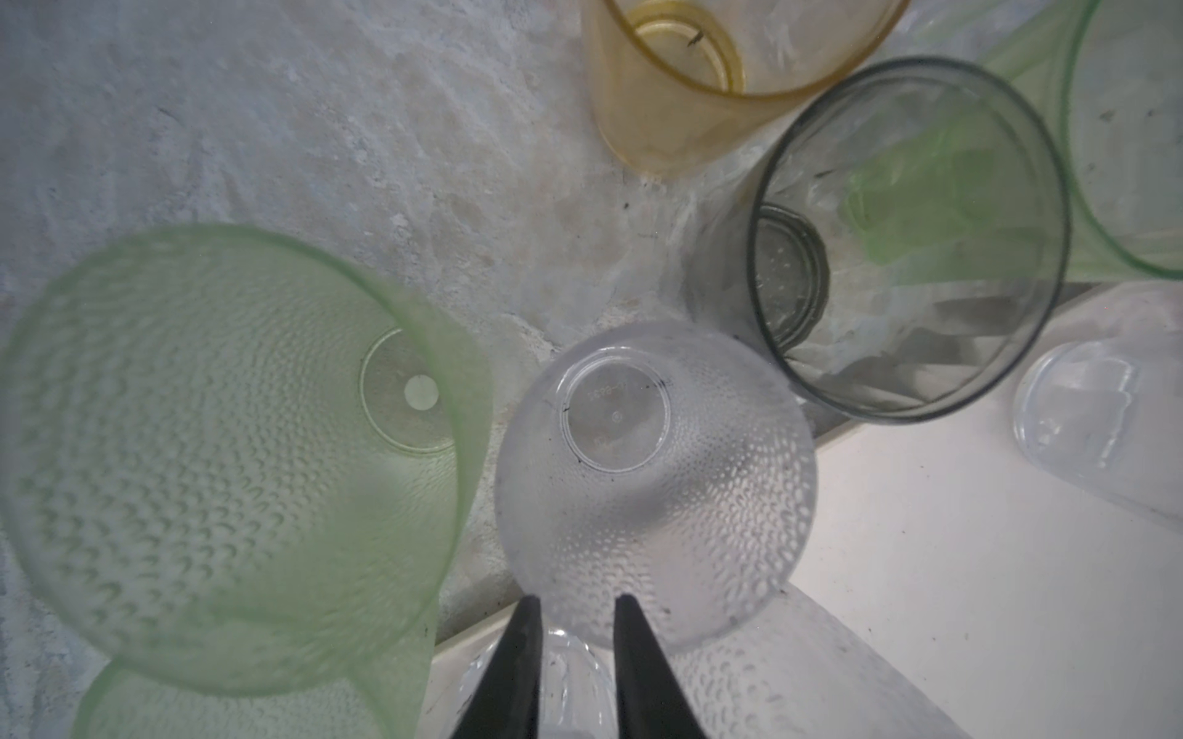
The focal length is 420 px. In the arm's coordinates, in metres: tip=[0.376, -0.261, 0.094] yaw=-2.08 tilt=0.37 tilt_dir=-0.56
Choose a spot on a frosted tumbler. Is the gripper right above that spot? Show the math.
Frosted tumbler: at (667, 404)
Going straight down, the gripper lands at: (574, 488)
Error right in the picture: about 0.038 m
Error up in the picture: about 0.034 m
Picture right, in the arm's axes = (cos(yaw), sin(yaw)) = (cos(-2.08), sin(-2.08)) = (-0.487, -0.873)
Picture up, in the arm's axes = (-sin(yaw), cos(yaw)) = (0.873, -0.487)
Move = error right * picture right + error up * picture up = 0.038 * (-0.487, -0.873) + 0.034 * (0.873, -0.487) = (0.011, -0.050) m
Goal = tip + move = (0.376, -0.261) + (0.011, -0.050) = (0.387, -0.311) m
Distance to move = sqrt(0.011^2 + (-0.050)^2) = 0.051 m
Lined up (within 0.02 m)? 0.051 >= 0.02, so no
